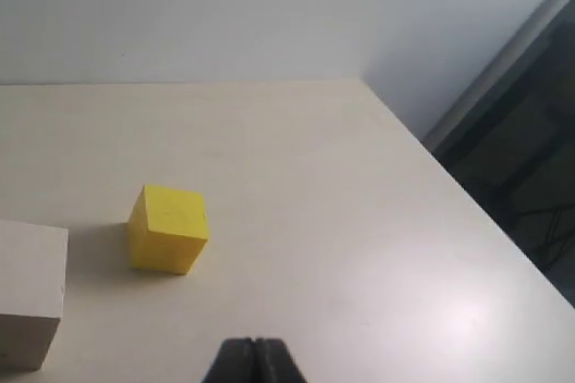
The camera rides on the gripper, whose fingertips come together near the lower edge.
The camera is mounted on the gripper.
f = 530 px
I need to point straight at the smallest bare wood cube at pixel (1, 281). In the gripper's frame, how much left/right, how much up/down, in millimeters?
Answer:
176 mm left and 90 mm down.
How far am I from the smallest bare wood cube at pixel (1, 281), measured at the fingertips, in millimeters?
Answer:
311 mm.
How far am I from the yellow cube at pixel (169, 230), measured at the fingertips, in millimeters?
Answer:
388 mm.
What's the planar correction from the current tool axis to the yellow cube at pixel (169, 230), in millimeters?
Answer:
80 mm left and 98 mm down.
